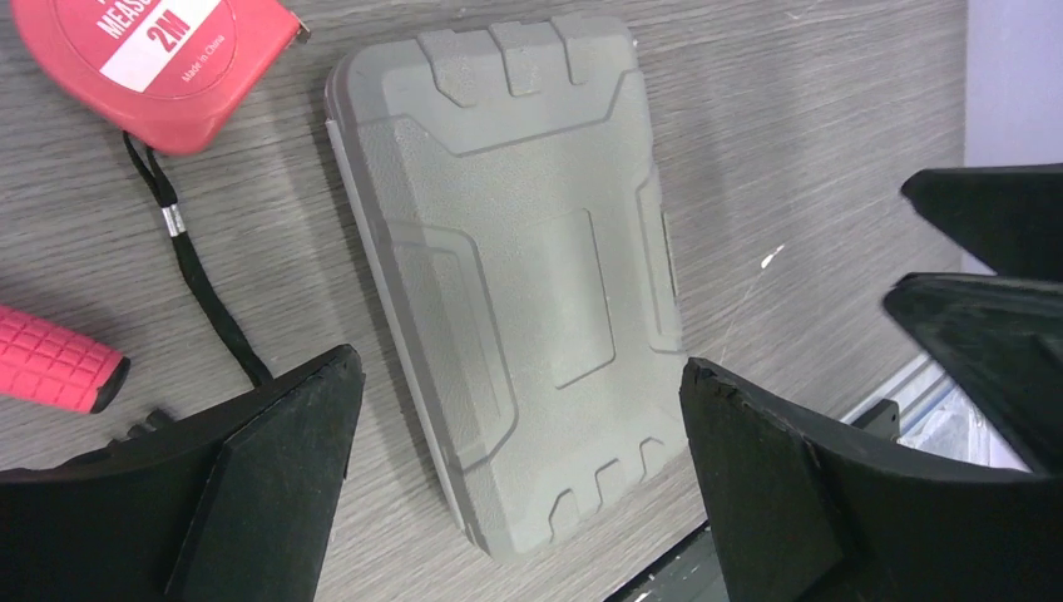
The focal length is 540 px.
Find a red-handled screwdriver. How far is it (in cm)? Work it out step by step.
Position in the image: (64, 373)
Edge pixels: (42, 403), (67, 328)
Span in pixels = √((67 - 42)² + (403 - 328)²) = 79 px
Real span ≈ 2.1 cm
Depth = focal length · real span / span in pixels = 540 · 2.1 / 79 = 14.4 cm
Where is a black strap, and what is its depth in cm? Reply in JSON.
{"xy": [227, 329], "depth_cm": 18.7}
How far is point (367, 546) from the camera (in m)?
0.229
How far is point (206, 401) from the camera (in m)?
0.189
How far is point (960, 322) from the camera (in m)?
0.150
